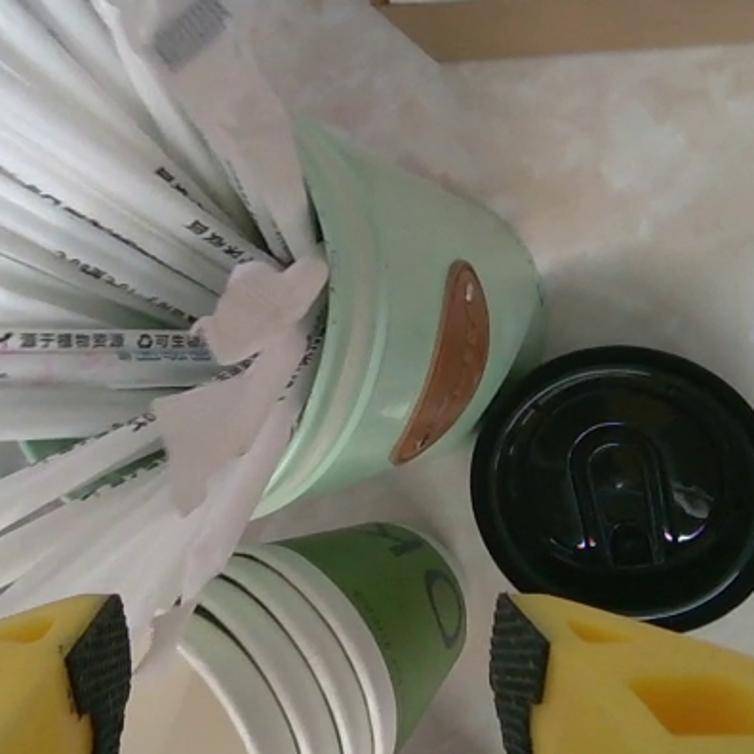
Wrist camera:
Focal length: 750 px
- Approaching the coffee to sweep it apart from the pale green cup: come at it from the right or left, in camera terms?
= left
- Would tapping the coffee from the right move it closer to the middle of the image?
= yes
